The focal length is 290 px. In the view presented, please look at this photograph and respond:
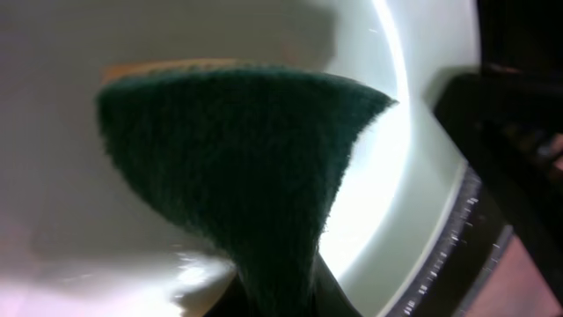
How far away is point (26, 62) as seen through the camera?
2.56 inches

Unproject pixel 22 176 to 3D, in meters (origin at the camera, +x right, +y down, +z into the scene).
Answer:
(-0.066, 0.004, 0.072)

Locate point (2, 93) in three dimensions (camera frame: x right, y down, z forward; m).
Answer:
(-0.064, -0.015, 0.064)

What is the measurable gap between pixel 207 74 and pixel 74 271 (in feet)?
0.230

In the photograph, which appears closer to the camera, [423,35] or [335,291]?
[335,291]

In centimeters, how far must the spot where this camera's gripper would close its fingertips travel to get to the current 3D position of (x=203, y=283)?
2.8

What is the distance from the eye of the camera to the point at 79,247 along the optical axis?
0.271ft

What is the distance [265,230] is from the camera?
6.7 centimetres

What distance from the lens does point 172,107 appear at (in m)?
0.072

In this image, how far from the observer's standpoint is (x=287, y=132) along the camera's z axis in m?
0.066

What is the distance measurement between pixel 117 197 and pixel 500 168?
0.113 metres

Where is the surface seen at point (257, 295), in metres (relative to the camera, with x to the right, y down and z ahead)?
(-0.006, 0.031, 0.064)

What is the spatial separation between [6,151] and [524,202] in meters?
0.138

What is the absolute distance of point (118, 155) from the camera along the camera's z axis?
7.8 cm

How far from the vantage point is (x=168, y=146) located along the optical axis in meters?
0.074

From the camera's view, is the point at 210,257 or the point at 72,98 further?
the point at 210,257

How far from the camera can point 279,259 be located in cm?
6.6

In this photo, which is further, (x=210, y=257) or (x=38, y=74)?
(x=210, y=257)

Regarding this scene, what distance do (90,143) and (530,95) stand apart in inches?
4.52

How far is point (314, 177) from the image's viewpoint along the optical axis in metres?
0.067

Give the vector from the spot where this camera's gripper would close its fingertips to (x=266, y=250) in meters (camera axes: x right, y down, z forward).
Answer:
(-0.003, -0.012, -0.028)

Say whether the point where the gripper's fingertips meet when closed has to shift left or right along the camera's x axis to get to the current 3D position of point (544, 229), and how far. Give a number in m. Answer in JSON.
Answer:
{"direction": "right", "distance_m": 0.074}

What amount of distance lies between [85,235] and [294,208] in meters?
0.063
